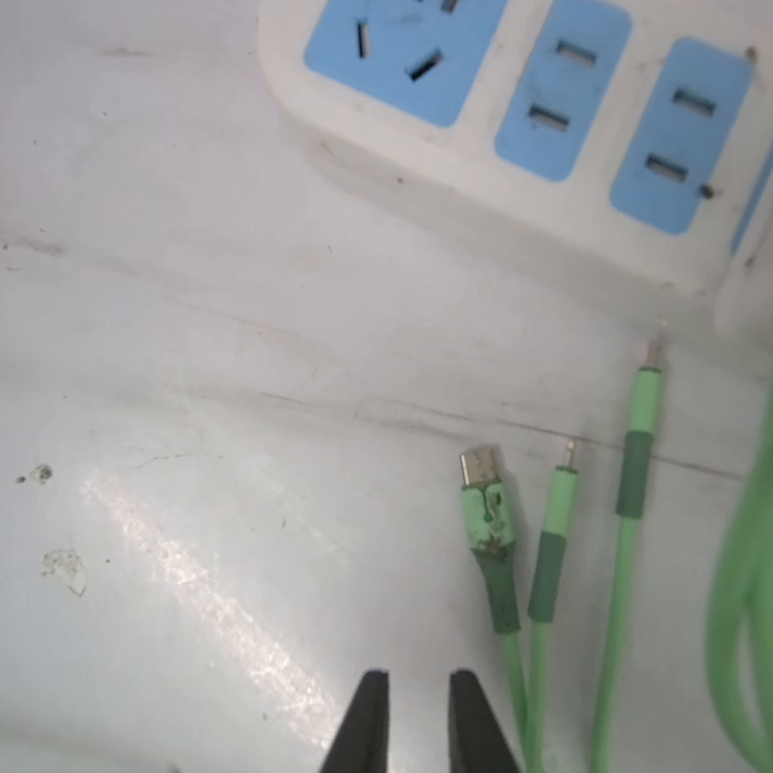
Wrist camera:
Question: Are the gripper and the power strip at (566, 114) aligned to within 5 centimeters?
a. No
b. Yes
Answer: a.

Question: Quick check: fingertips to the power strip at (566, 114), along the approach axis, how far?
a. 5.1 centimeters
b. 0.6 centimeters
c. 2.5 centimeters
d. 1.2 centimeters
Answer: a.

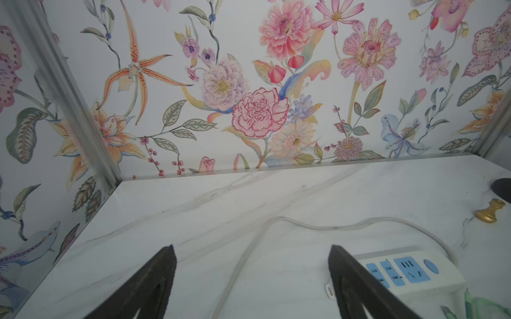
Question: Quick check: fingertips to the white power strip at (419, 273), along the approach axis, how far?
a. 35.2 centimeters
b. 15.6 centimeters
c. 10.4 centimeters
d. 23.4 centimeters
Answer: c.

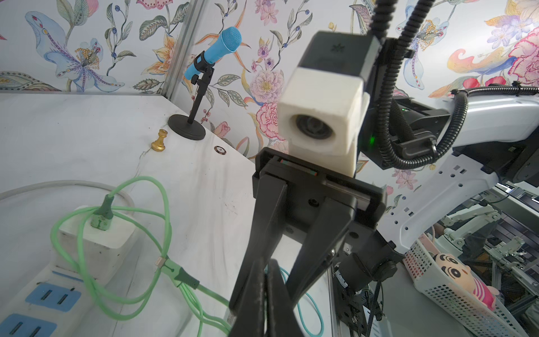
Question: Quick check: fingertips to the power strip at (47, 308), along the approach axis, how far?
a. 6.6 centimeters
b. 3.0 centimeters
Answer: b.

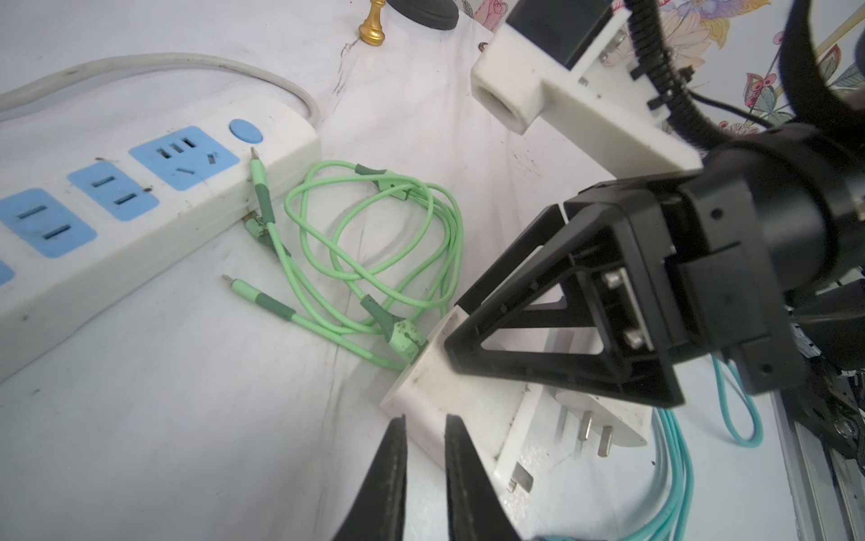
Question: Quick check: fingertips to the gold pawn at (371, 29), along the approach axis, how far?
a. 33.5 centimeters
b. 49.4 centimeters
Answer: a.

